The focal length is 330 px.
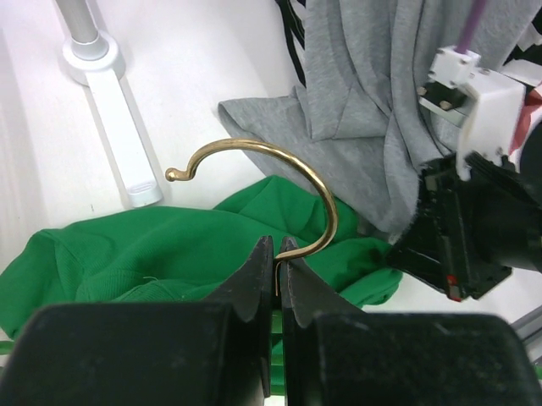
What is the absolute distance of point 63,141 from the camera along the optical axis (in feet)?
1.103

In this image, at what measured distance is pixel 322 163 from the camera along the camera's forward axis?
1.164ft

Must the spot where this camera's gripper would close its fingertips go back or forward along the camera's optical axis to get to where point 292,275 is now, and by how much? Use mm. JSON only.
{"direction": "back", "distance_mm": 50}

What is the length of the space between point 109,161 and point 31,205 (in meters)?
0.080

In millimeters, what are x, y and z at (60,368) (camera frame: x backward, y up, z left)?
(-30, -15, 20)

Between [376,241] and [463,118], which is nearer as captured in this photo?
[463,118]

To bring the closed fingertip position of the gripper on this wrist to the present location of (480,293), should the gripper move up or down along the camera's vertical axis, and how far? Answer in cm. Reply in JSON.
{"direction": "down", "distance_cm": 4.3}

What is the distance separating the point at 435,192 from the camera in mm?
220

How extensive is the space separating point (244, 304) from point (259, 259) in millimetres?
38

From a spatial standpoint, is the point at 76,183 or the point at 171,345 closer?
the point at 171,345

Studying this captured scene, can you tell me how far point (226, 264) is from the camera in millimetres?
288

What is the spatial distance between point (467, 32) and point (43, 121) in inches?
15.62

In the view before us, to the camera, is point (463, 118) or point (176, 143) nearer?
point (463, 118)

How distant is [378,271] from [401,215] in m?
0.057

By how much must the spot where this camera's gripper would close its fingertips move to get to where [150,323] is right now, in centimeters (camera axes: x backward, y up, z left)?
(11.6, 0.7, 1.4)

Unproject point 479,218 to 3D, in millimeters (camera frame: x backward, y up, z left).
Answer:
(-209, -10, -130)

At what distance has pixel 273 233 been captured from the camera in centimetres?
30.0

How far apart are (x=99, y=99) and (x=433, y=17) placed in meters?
0.326

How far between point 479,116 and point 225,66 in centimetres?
29.9

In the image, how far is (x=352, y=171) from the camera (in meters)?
0.350

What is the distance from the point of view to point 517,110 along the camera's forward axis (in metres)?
0.211

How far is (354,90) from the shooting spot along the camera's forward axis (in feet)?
1.131

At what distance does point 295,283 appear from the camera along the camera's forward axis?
0.304 feet

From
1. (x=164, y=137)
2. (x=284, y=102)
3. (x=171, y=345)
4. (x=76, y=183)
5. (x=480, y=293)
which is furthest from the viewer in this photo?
(x=284, y=102)

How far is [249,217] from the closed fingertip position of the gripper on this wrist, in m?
0.155

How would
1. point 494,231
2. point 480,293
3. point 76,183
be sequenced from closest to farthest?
point 494,231 < point 480,293 < point 76,183

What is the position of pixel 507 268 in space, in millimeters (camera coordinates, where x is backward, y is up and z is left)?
(-235, -47, -167)
